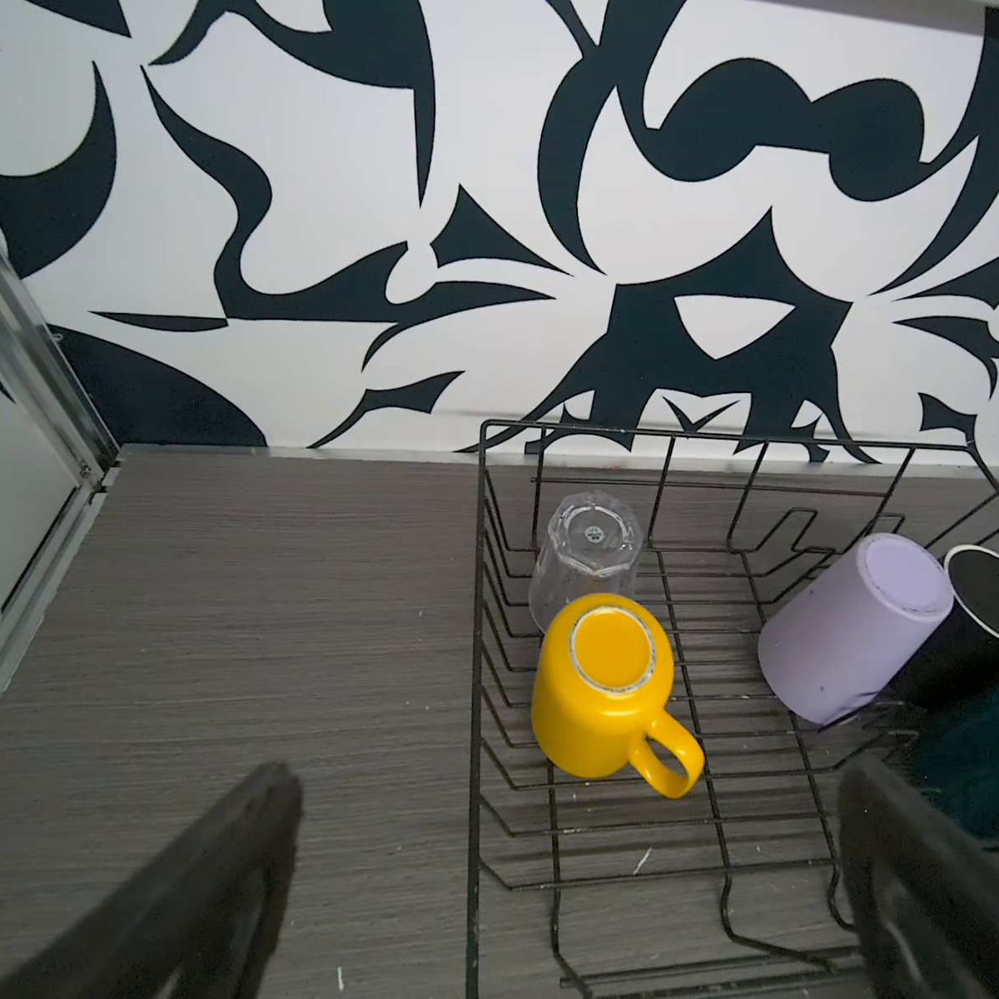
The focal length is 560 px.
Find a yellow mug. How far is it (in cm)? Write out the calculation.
Position in the image: (605, 674)
Opposite edges: (607, 775), (644, 609)
Span in the image = sqrt((644 - 607)^2 + (775 - 609)^2) = 170 px
Real span ≈ 9.8 cm
Distance = focal length * real span / span in the image = 560 * 9.8 / 170 = 32.3 cm
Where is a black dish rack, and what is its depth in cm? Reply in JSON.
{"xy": [688, 897], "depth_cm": 35.3}
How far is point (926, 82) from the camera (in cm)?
40.7
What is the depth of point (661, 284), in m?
0.488
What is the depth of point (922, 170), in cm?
45.4
